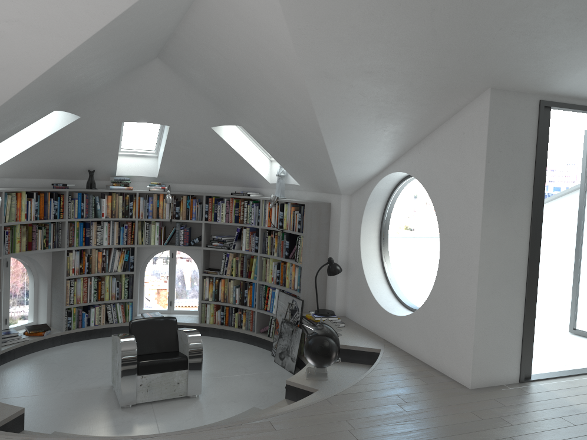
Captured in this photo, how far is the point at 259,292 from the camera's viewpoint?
23.7 feet

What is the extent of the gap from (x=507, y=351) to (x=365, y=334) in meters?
1.63

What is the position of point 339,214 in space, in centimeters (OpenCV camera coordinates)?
(56, -7, 628)

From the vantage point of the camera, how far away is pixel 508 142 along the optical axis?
424 cm

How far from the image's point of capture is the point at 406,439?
11.3 feet

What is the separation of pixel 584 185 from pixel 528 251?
6.97 feet

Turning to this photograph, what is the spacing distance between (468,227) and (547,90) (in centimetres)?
129

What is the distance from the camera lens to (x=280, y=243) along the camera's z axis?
6.97m

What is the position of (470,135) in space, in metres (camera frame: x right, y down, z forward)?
(1.47, -0.71, 4.34)

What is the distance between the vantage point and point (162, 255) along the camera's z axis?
31.4 metres

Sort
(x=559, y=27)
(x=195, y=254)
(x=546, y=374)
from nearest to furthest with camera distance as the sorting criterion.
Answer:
(x=559, y=27), (x=546, y=374), (x=195, y=254)

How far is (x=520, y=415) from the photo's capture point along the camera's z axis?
3880mm

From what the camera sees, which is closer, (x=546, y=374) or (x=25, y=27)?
(x=25, y=27)

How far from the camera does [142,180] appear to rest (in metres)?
7.62

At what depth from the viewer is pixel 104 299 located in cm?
730

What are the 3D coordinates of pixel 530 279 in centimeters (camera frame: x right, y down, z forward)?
(201, 50, 444)

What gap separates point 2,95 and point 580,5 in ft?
12.6

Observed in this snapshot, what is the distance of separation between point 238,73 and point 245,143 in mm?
2446

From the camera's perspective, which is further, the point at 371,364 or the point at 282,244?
the point at 282,244

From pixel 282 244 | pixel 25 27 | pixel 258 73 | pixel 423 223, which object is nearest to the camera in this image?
pixel 25 27

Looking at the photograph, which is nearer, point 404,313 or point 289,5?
point 289,5

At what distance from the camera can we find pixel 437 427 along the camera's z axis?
143 inches

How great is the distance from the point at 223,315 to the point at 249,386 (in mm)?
1799
